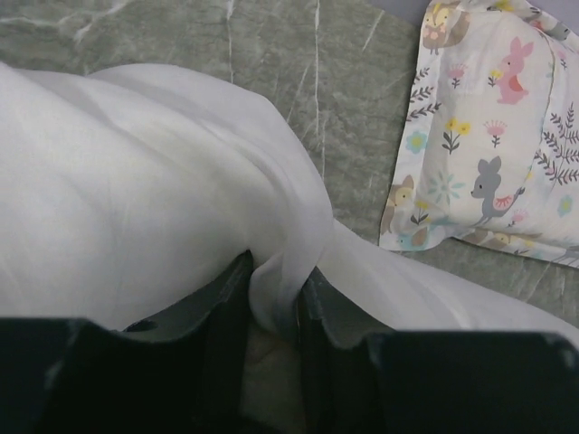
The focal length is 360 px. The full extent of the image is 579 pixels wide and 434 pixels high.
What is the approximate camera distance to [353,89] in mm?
415

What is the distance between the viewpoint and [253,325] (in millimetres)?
138

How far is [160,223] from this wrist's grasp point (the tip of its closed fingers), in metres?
0.053

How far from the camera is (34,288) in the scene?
0.149 meters

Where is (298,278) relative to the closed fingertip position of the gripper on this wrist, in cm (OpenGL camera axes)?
(1.0, -0.4, 1.7)

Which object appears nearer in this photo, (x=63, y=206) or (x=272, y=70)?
(x=63, y=206)

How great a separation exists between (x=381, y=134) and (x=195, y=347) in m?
0.409

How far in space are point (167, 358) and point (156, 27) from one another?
1.190 ft

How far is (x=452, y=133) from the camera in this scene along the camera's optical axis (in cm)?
39.2

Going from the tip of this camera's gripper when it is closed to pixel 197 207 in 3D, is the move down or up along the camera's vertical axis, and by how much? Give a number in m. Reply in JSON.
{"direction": "up", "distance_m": 0.023}

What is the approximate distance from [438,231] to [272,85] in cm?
25.9

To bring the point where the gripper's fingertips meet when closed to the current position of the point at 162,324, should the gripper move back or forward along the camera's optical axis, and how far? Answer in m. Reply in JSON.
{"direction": "back", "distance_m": 0.074}

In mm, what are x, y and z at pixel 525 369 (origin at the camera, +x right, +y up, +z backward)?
(21, -13, -31)

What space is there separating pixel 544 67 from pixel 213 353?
48.5 centimetres

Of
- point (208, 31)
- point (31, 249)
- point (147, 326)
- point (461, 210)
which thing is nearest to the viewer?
point (147, 326)

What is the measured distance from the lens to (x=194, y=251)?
0.517ft

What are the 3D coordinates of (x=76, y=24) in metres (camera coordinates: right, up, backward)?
(-0.184, 0.169, -0.305)

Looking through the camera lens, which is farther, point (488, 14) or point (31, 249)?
point (488, 14)

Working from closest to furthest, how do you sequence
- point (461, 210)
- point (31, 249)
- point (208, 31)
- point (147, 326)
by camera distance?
point (147, 326) → point (31, 249) → point (208, 31) → point (461, 210)

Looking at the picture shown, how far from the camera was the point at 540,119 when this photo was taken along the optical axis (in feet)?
1.287

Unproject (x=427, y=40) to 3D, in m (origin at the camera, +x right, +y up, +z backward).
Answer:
(0.163, 0.210, -0.411)

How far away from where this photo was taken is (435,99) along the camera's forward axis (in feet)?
1.350

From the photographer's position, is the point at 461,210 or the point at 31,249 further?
the point at 461,210

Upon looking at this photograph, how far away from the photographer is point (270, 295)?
135 millimetres

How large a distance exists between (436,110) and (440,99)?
0.014 m

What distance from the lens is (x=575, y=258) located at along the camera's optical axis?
509 mm

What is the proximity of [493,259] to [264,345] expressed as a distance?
480 millimetres
